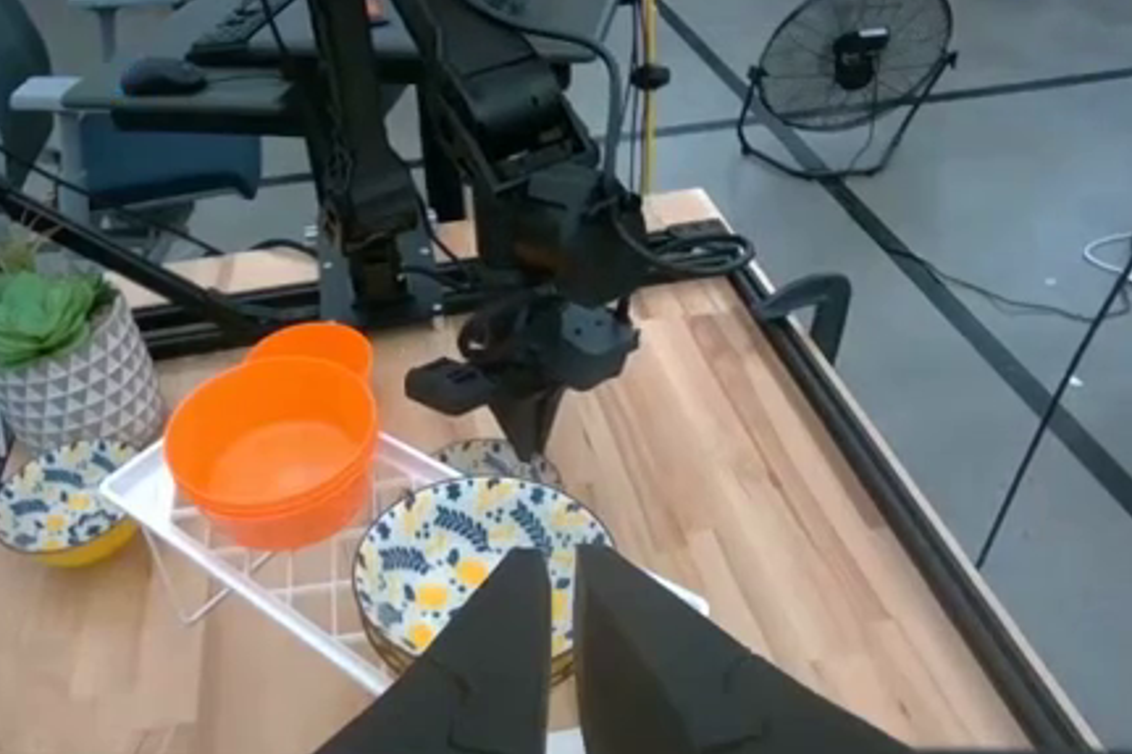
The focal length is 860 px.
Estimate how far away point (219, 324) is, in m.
0.854
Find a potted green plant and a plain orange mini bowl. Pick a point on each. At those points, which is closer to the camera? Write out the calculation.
Potted green plant: pixel (53, 340), depth: about 67.3 cm
Plain orange mini bowl: pixel (269, 445), depth: about 52.4 cm
Compare the depths: 52.4 < 67.3
Closer to the camera: plain orange mini bowl
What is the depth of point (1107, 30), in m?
3.463
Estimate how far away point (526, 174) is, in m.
0.517
